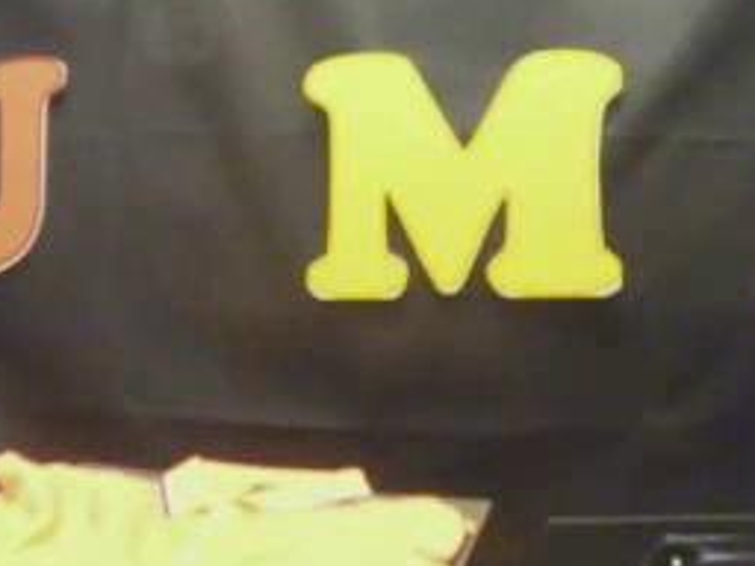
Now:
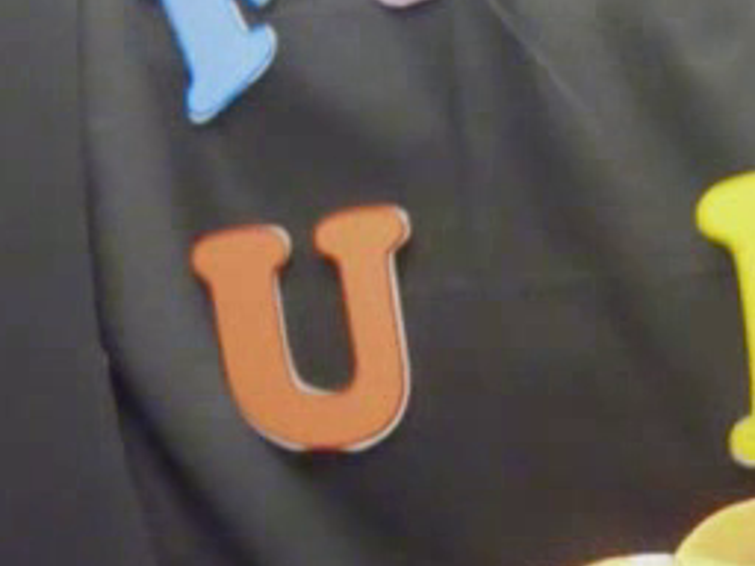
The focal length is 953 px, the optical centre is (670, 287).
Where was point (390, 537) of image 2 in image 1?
[3, 358]
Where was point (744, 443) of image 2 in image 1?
[317, 279]
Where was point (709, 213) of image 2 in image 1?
[312, 83]
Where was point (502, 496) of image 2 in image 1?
[108, 324]
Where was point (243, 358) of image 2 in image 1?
out of view
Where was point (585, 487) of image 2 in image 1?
[179, 318]
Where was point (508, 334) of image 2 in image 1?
[127, 178]
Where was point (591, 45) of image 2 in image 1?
out of view
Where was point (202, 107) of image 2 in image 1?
out of view
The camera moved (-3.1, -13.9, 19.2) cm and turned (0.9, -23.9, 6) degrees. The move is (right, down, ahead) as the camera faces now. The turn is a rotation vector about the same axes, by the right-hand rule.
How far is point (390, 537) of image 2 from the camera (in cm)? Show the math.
Same point in image 1: (3, 358)
Lens distortion: too large to triangulate
Depth by eye ≈ 100.9 cm
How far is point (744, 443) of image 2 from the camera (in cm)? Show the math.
Same point in image 1: (317, 279)
Lens distortion: too large to triangulate
Depth by eye ≈ 89.3 cm
